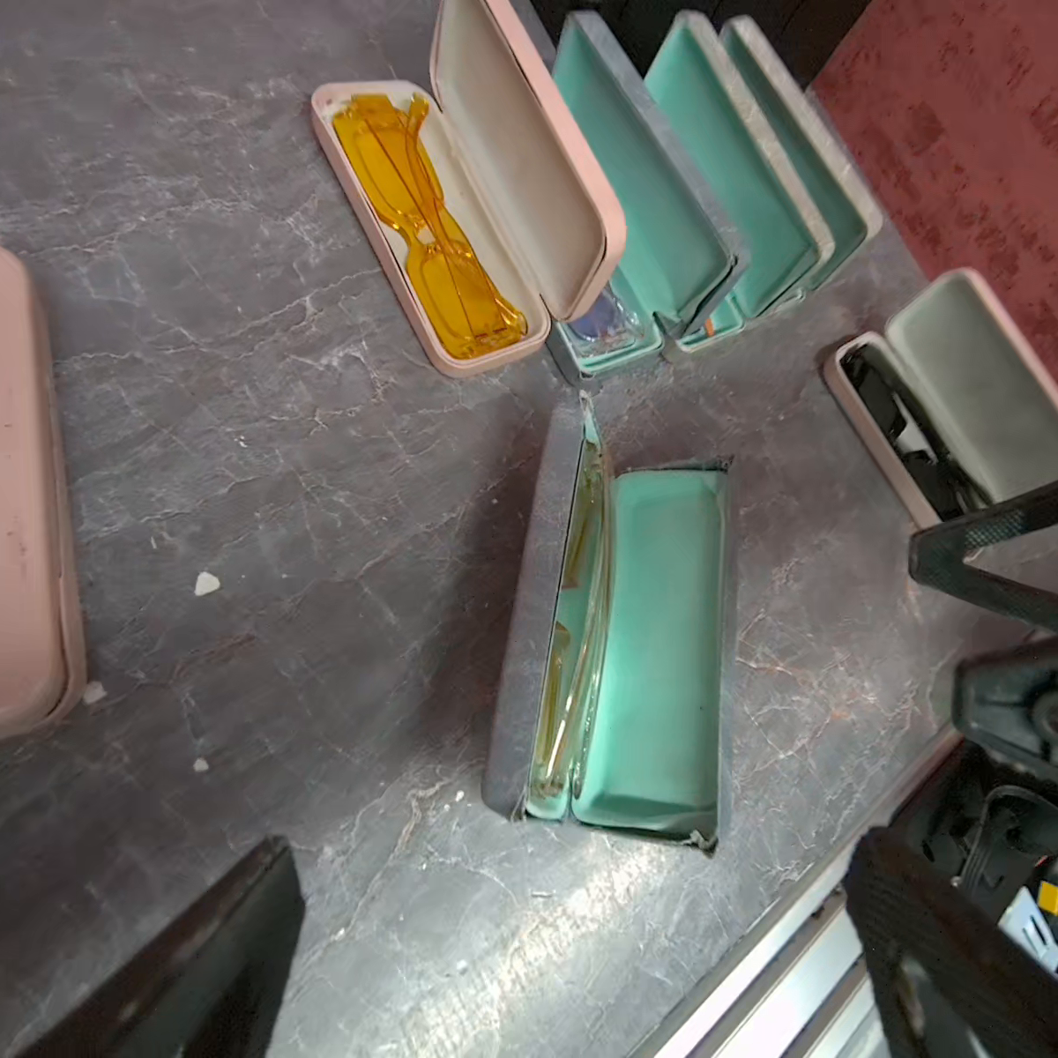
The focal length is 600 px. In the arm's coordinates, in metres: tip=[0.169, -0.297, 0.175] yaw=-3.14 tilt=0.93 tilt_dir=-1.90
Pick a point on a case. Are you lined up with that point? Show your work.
Case: at (527, 192)
Where the gripper would land if it went straight down: (407, 818)
Gap right in the picture: about 0.024 m
Gap up in the picture: about 0.283 m
Picture right, in the arm's axes = (cos(yaw), sin(yaw)) = (cos(-3.14), sin(-3.14)) = (-1.000, -0.002)
Picture up, in the arm's axes = (-sin(yaw), cos(yaw)) = (0.002, -1.000)
Move = gap right * picture right + gap up * picture up = 0.024 * (-1.000, -0.002) + 0.283 * (0.002, -1.000) = (-0.023, -0.283) m
Target = tip + move = (0.169, -0.297) + (-0.023, -0.283) = (0.146, -0.580) m
Distance to move = sqrt((-0.023)^2 + (-0.283)^2) = 0.284 m
Lined up (within 0.02 m)? 0.284 >= 0.02, so no
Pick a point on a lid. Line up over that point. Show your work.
Lid: at (686, 251)
Where the gripper would land if it went straight down: (407, 818)
Gap right in the picture: about 0.112 m
Gap up in the picture: about 0.266 m
Picture right, in the arm's axes = (cos(yaw), sin(yaw)) = (cos(-3.14), sin(-3.14)) = (-1.000, -0.002)
Picture up, in the arm's axes = (-sin(yaw), cos(yaw)) = (0.002, -1.000)
Move = gap right * picture right + gap up * picture up = 0.112 * (-1.000, -0.002) + 0.266 * (0.002, -1.000) = (-0.111, -0.266) m
Target = tip + move = (0.169, -0.297) + (-0.111, -0.266) = (0.058, -0.563) m
Distance to move = sqrt((-0.111)^2 + (-0.266)^2) = 0.288 m
Lined up to begin with (within 0.02 m)? 0.288 >= 0.02, so no
